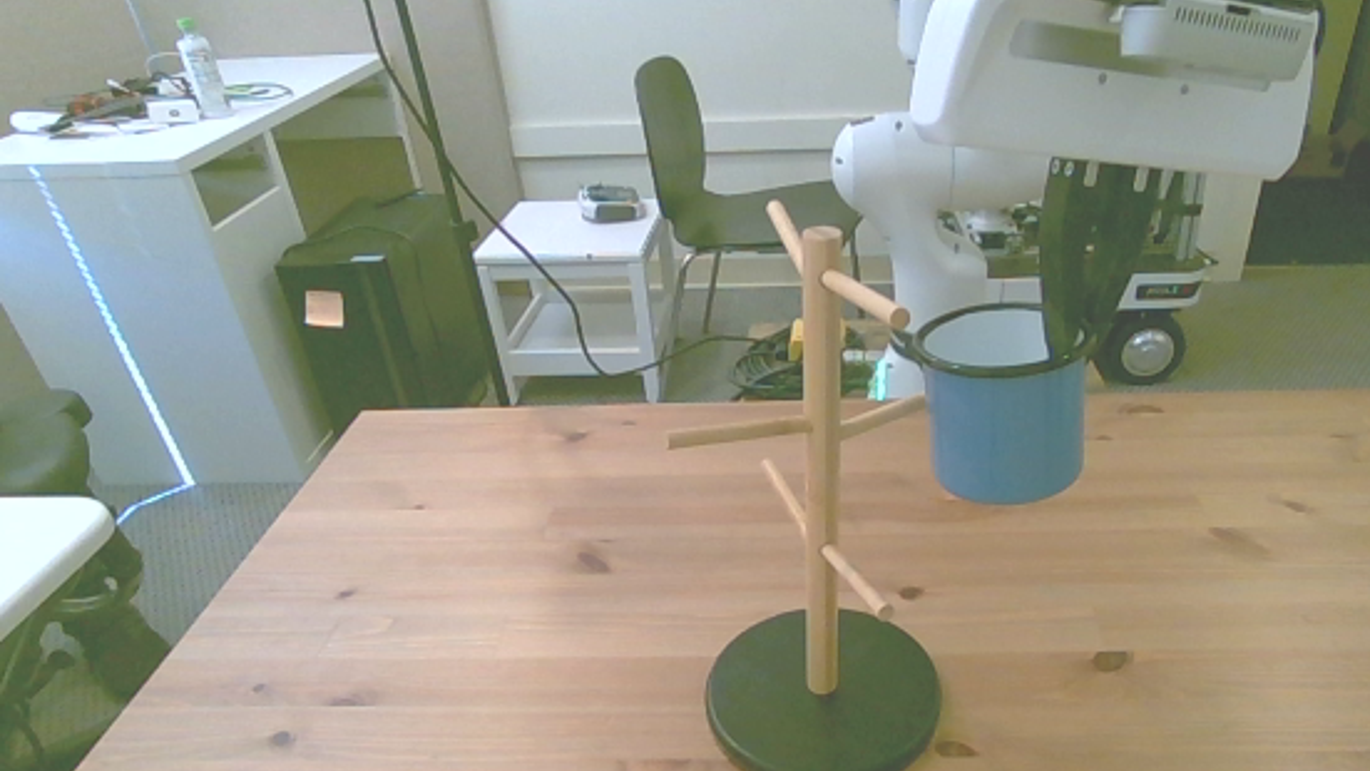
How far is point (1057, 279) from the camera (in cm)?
48.8
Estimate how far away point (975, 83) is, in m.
0.423
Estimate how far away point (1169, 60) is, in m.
0.448
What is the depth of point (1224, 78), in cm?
45.7
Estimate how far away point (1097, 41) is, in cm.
43.5
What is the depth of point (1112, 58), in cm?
44.0
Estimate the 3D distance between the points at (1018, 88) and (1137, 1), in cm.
6.1
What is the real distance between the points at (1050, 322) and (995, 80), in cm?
12.8
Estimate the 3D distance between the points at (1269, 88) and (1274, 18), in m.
0.030
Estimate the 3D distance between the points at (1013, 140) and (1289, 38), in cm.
14.6
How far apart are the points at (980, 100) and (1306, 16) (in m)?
0.170
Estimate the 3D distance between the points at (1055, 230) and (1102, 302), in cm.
4.4
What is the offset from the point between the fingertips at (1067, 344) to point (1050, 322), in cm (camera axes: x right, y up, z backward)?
-1.0, 1.1, 0.5
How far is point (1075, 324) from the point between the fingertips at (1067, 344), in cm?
1.8
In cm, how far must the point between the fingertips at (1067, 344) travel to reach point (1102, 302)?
2.8
